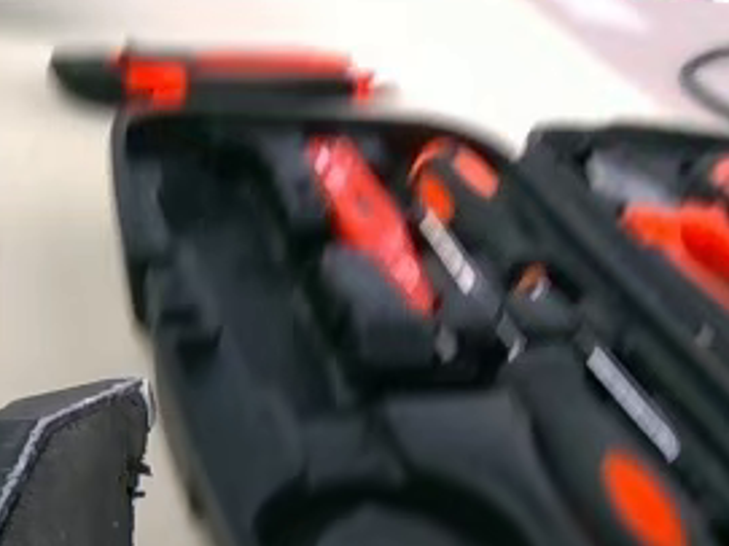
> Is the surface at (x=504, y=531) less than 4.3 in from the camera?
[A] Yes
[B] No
B
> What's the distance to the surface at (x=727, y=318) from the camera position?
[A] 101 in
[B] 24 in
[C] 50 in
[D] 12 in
D
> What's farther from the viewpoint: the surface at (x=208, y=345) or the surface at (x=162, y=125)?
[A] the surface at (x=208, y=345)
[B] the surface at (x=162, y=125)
B
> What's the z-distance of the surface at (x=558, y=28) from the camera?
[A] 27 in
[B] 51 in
A
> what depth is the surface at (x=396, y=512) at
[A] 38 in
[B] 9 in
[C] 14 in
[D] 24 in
B
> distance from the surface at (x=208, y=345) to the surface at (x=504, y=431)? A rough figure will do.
3 in
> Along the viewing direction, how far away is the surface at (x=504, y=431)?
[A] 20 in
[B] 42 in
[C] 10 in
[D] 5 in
C
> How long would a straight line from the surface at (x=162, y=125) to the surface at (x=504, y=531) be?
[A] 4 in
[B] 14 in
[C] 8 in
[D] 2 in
C
